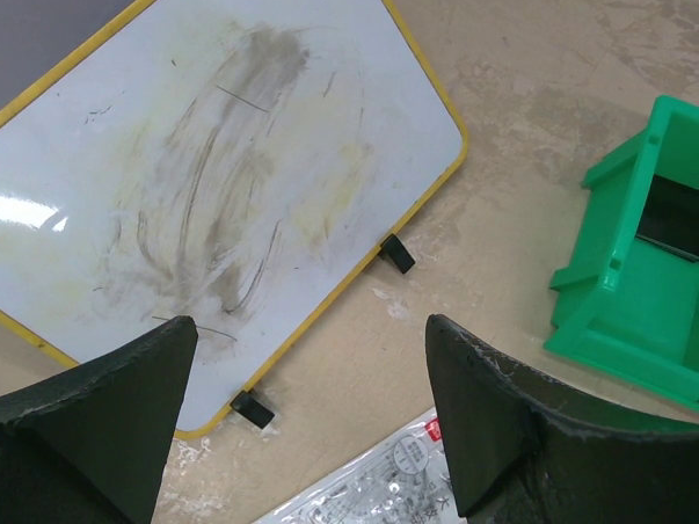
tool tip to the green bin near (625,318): 30.4 centimetres
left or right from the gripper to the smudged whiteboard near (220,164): left
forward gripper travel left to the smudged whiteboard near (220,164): 13.7 centimetres
